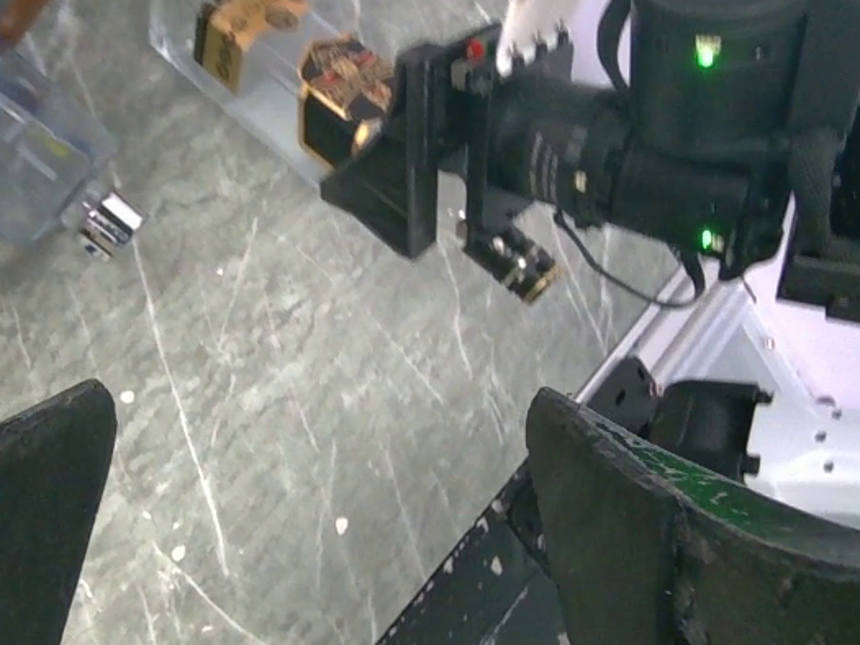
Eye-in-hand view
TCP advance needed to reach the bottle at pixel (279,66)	25.5 cm
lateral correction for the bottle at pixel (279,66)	left 3.2 cm
